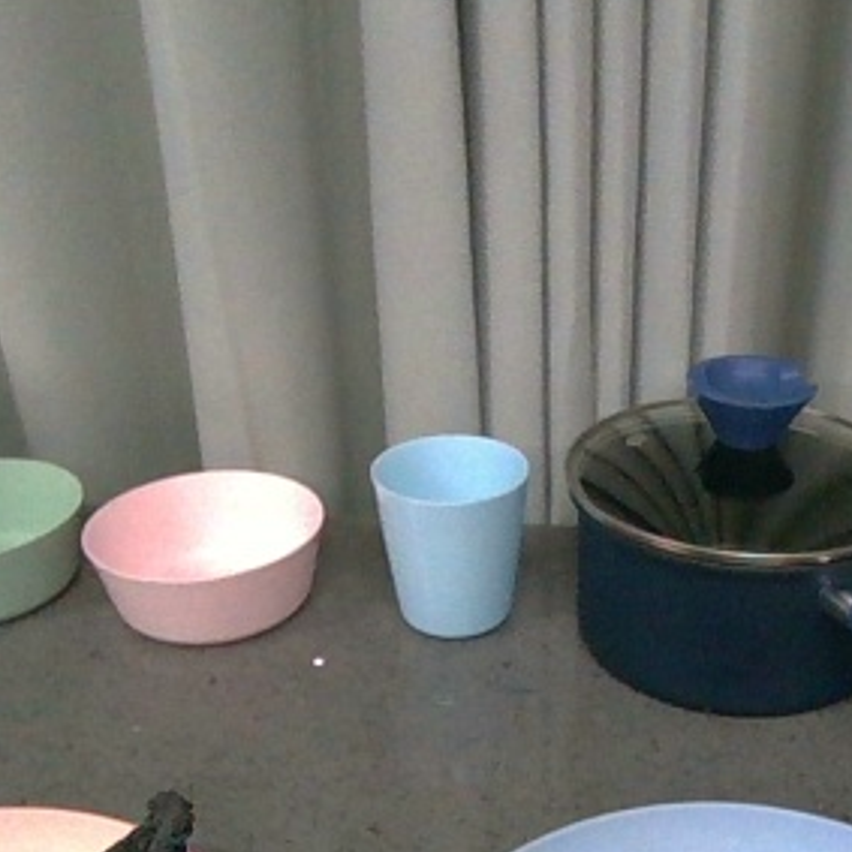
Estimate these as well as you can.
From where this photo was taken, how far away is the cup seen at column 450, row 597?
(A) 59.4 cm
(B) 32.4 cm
A
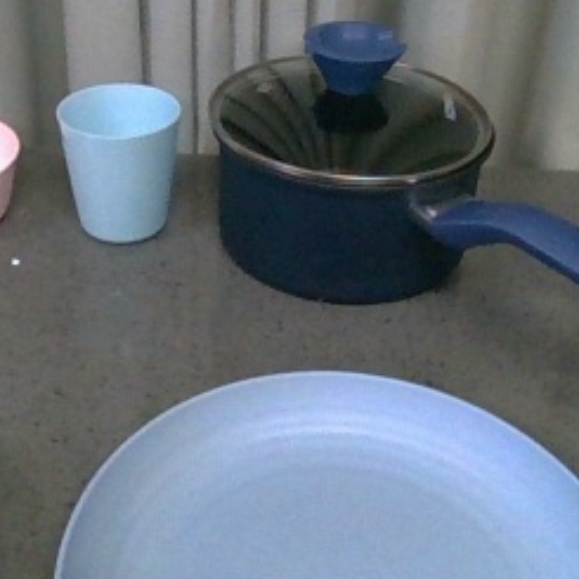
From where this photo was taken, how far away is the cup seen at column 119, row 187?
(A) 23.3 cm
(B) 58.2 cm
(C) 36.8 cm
B
